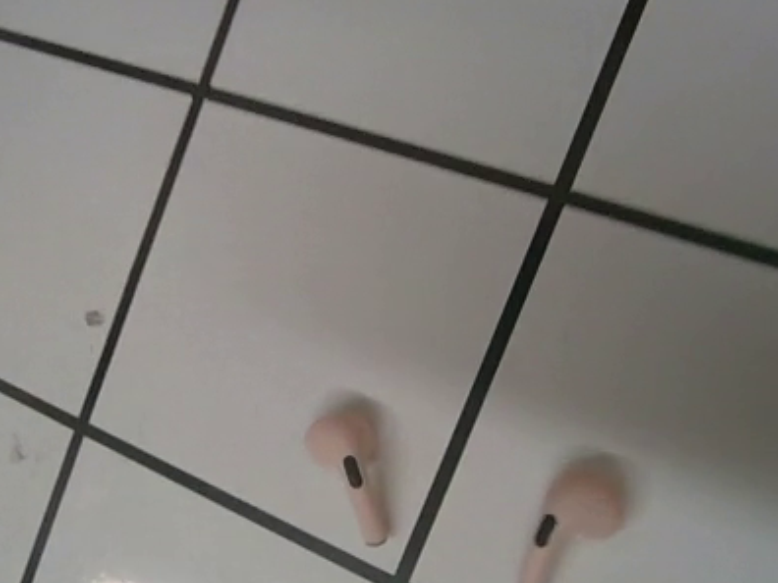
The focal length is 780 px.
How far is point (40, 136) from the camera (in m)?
0.23
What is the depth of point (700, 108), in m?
0.17
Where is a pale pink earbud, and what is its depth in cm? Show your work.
Location: (342, 440)
Endpoints: (330, 413), (388, 529)
Apparent size = sqrt((388 - 330)^2 + (529 - 413)^2) = 130 px
Actual size: about 3.2 cm
Distance from the camera = focal length * actual size / apparent size = 780 * 3.2 / 130 = 19.2 cm
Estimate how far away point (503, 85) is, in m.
0.18
